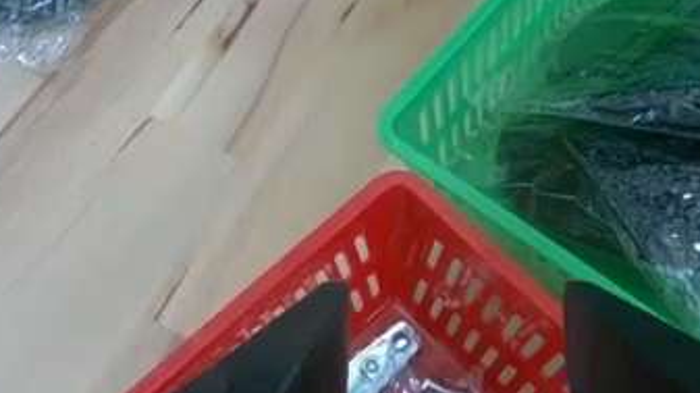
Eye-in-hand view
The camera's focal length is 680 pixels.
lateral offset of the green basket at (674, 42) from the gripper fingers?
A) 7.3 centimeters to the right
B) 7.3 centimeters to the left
A)

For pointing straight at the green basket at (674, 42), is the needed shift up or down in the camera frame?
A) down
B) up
B)

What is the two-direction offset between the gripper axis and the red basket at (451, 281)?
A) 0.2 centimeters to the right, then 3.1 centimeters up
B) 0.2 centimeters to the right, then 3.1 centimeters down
B)

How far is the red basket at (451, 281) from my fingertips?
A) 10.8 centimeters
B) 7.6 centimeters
B)

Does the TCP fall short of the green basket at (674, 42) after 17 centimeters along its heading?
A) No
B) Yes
A)

